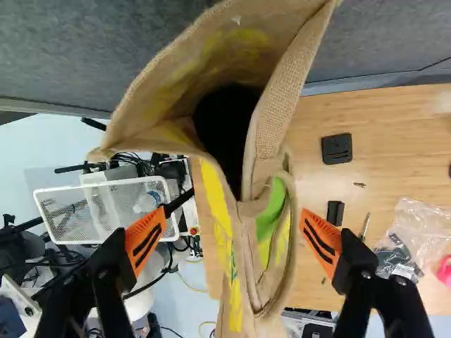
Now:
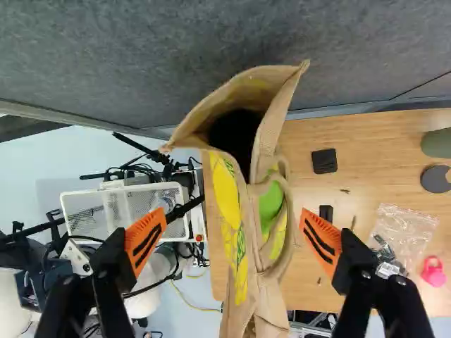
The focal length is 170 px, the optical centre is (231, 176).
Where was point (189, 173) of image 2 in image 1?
[179, 162]
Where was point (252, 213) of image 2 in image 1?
[246, 239]
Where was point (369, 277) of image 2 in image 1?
on the gripper
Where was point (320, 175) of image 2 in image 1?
[331, 166]
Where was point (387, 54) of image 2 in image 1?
[446, 0]
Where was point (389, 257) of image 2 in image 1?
[404, 258]
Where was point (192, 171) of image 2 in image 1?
[182, 160]
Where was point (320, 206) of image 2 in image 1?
[329, 202]
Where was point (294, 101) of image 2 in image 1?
hidden
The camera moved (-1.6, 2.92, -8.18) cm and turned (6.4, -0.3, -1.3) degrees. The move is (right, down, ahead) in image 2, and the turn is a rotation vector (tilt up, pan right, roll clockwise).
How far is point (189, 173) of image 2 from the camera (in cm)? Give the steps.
In image 1: (179, 162)
Lens distortion: small
Corrected for the turn = (179, 162) rotated by (-6.4, 0.3, 1.3) degrees = (180, 180)
Parallax in x = 180 − 189 = -9 px, too small to triangulate
Depth by eye ≈ 74.7 cm
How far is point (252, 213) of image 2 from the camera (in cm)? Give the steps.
In image 1: (246, 239)
Lens distortion: small
Corrected for the turn = (246, 239) rotated by (-6.4, 0.3, 1.3) degrees = (246, 262)
Parallax in y = 262 − 213 = 49 px
Pixels from centre = 262 − 176 = 86 px
Depth = (focal length × move down − pixels from centre × move ahead) / parallax = (170 × 2.92 − 86 × (-8.18)) / 49 = (496.4 − (-703.48)) / 49 = 1199.88 / 49 = 24.5 cm
